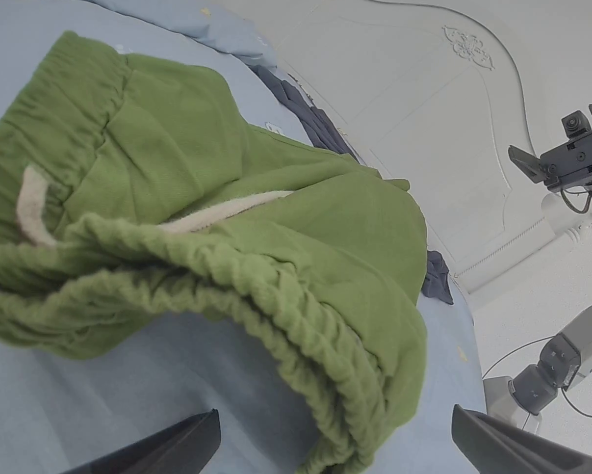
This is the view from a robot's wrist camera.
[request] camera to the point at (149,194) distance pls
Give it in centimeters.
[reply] Approx. 8.8 centimetres.
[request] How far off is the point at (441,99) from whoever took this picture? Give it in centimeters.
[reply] Approx. 72.8 centimetres.
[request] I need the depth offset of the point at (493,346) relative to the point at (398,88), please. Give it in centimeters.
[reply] Approx. -30.6 centimetres.
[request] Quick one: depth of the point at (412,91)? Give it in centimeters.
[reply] Approx. 77.6 centimetres.
